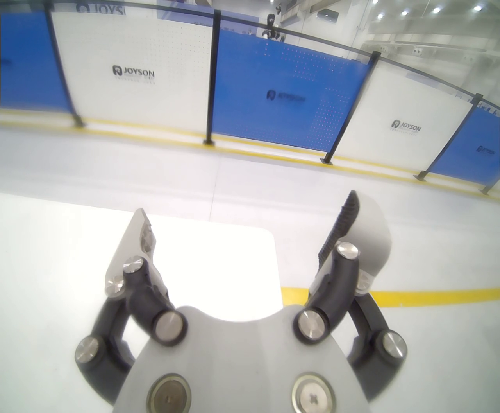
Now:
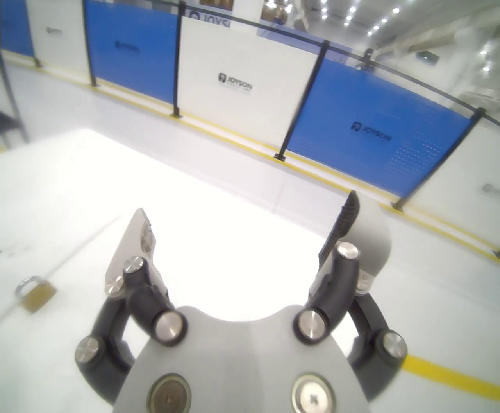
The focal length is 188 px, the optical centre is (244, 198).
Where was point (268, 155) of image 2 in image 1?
[195, 143]
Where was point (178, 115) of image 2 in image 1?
[81, 125]
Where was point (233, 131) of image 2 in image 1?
[150, 127]
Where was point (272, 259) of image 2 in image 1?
[176, 268]
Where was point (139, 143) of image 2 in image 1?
[39, 170]
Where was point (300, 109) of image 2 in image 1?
[213, 88]
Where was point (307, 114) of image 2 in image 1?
[222, 92]
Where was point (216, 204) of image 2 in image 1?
[103, 227]
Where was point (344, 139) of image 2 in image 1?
[264, 109]
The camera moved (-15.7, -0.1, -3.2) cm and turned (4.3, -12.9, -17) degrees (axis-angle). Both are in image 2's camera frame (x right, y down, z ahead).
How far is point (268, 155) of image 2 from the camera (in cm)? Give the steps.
Same point in image 1: (195, 143)
Lens distortion: small
Corrected for the turn = (195, 143) rotated by (-4.3, 12.9, 17) degrees = (254, 154)
Parallax in x = 254 - 268 = -14 px
Pixels from centre = 254 - 244 = 10 px
Depth = (focal length × move right - pixels from centre × move ahead) / parallax = (188 × (-15.7) - 10 × (-3.2)) / (-14) = (-2951.6 - (-32)) / (-14) = -2919.6 / (-14) = 208.5 cm
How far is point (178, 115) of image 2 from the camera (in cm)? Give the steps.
Same point in image 1: (81, 125)
Lens distortion: too large to triangulate
Estimated depth ≈ 237.4 cm
